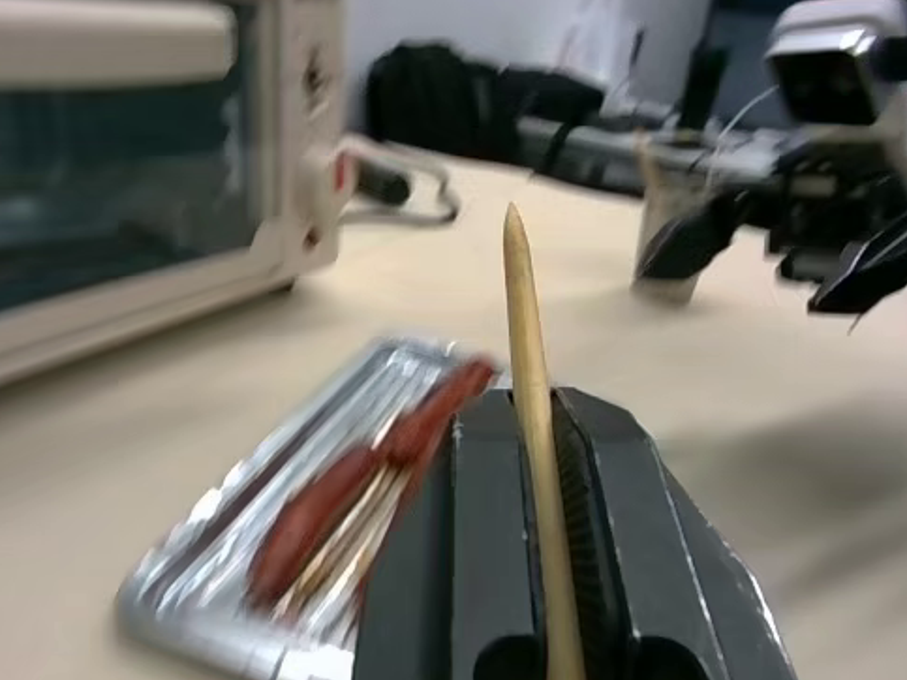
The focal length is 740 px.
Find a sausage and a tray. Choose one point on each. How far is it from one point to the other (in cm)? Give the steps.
Sausage: at (310, 517), depth ≈ 25.2 cm
Tray: at (181, 602), depth ≈ 22.8 cm
Difference in the image plane ≈ 4.1 cm
Depth difference = 25.2 − 22.8 = 2.4 cm
Total distance = √(difference in the image plane² + depth difference²) = √(4.1² + 2.4²) = 4.8 cm
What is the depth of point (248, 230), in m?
0.389
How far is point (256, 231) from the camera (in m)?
0.394
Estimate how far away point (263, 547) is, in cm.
24.0
